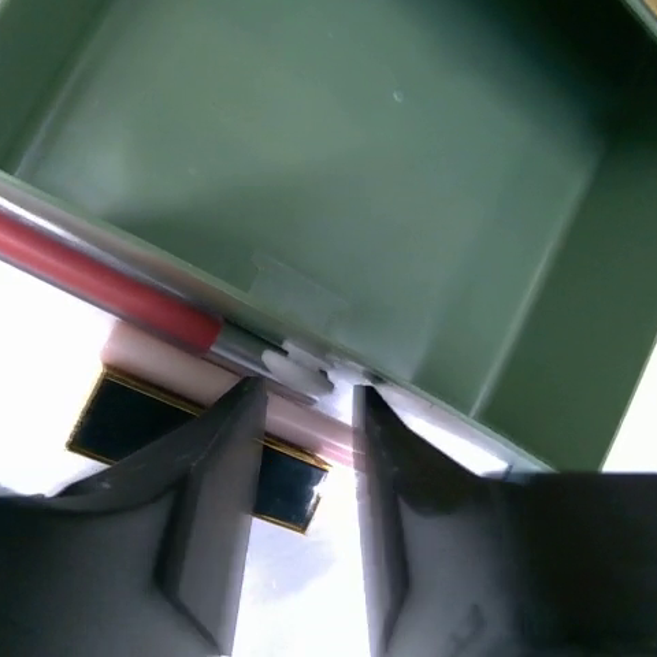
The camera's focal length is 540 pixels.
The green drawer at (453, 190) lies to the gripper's right.
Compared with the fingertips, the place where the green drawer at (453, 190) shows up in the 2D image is higher.
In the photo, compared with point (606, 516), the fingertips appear higher.
